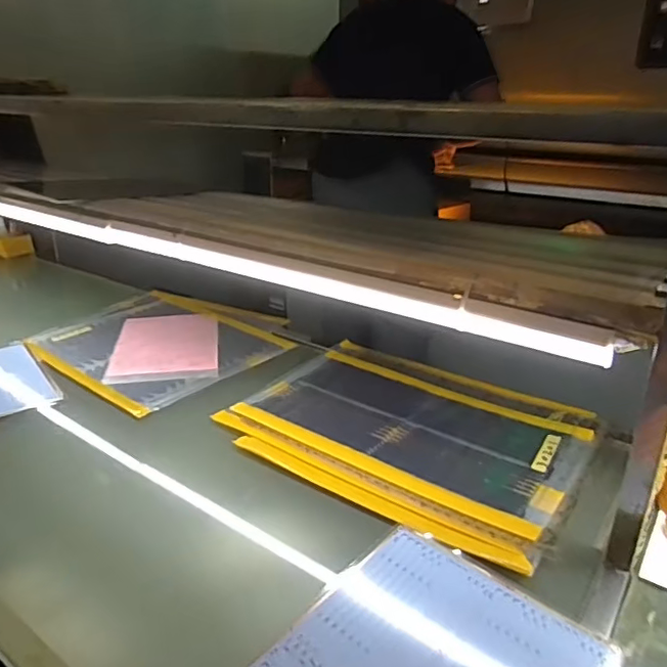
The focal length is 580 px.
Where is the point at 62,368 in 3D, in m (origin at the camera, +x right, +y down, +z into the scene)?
(-0.553, 0.072, 1.176)

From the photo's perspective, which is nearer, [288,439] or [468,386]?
[288,439]

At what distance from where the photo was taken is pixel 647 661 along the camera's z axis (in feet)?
1.962

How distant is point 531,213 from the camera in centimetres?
259.4

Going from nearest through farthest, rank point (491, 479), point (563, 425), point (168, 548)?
point (168, 548) < point (491, 479) < point (563, 425)

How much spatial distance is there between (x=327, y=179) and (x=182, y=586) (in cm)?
161.1

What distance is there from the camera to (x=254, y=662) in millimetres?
573

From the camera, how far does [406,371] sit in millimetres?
1191

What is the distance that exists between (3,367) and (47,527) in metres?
1.208

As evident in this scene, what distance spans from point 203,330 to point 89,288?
1.024 m

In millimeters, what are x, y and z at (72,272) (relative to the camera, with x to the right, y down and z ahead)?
(-973, -227, 2144)

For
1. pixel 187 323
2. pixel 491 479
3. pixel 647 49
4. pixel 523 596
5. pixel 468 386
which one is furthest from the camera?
pixel 647 49

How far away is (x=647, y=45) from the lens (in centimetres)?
220.5

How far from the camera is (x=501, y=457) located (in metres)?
0.914

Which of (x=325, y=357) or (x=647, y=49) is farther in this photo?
(x=647, y=49)

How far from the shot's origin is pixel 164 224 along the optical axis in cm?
103.7

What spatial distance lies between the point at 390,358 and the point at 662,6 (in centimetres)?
195.6

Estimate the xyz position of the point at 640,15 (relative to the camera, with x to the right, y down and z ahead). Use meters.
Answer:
(1.177, -1.216, 2.203)

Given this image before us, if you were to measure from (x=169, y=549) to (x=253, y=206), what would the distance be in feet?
2.226

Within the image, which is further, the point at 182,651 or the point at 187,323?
the point at 187,323

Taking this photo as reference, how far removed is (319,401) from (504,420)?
330 mm

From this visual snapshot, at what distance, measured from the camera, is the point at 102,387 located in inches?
42.69

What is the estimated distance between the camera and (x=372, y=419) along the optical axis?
1007 mm
